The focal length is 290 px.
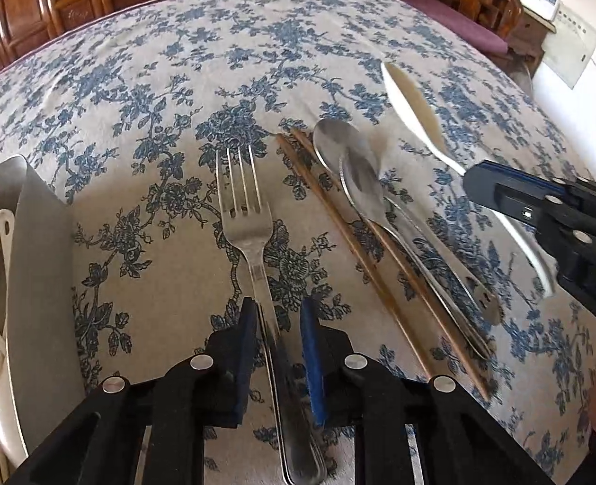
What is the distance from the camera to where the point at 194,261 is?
0.144 m

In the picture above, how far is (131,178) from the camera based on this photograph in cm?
16.5

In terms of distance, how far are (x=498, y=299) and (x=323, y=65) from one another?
0.246 meters

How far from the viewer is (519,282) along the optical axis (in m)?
0.151

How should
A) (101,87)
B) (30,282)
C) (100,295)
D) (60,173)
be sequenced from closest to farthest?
1. (30,282)
2. (100,295)
3. (60,173)
4. (101,87)

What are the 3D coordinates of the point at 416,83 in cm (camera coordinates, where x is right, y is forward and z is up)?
(12.2, 24.4, 15.8)

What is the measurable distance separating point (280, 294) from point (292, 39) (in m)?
0.281

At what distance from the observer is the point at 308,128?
195 millimetres

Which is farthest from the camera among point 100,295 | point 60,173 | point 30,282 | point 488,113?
point 488,113

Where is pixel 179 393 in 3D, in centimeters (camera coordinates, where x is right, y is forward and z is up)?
(-2.9, 6.2, -3.9)

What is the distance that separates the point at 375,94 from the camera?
0.735 feet

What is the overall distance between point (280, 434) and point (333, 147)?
0.150 metres

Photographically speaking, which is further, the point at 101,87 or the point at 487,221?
the point at 101,87

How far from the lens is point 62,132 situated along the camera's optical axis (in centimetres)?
18.6

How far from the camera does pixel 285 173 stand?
0.572ft

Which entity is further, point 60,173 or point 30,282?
point 60,173

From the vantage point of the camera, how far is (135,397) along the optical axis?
0.207ft

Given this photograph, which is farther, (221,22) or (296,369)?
(221,22)

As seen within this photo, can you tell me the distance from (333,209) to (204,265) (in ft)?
0.251

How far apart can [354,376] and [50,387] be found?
0.398 ft

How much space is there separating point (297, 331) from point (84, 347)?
0.371 feet

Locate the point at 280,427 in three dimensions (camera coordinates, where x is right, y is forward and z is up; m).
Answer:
(-0.007, 0.110, -0.082)

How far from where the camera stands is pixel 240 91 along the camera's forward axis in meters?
0.212
